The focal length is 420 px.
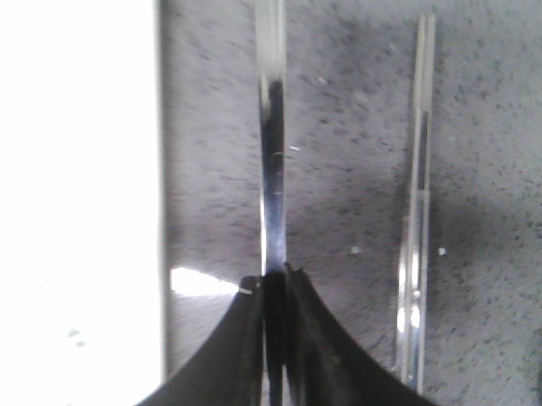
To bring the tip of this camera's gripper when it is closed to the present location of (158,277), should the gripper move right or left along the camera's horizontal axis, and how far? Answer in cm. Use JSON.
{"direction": "left", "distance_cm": 5.1}

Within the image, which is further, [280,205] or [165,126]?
[165,126]

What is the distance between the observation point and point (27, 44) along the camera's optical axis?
7.19 inches

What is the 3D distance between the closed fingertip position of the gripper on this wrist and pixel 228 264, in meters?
0.077

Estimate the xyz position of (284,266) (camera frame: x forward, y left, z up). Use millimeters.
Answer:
(113, -4, -20)

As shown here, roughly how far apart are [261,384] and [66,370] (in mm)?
142

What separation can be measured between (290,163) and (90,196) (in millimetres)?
91

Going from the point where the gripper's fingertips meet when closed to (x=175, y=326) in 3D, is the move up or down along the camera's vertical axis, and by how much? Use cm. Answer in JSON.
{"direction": "down", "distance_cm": 2.9}

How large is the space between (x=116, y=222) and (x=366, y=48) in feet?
0.446

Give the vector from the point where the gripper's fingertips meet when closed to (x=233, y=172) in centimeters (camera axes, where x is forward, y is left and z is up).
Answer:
(7.2, 1.9, 4.2)

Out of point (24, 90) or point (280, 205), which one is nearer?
point (280, 205)

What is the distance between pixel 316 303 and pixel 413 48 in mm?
138

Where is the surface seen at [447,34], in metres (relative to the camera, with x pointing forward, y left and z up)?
(0.186, -0.079, 0.070)

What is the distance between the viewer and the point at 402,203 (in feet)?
0.622

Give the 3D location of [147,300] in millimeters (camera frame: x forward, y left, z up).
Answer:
(189, 54, -49)

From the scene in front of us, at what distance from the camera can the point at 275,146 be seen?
110 mm

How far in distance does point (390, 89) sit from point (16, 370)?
21.1 cm

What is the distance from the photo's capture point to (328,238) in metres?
0.191

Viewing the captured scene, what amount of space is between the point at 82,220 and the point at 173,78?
0.075m

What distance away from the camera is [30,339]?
0.623ft

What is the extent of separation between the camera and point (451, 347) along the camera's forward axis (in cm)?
19.3

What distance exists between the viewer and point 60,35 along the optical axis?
183 mm

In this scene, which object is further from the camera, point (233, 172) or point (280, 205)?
point (233, 172)

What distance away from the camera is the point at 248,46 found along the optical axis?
0.608ft

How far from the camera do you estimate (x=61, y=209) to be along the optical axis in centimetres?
18.7
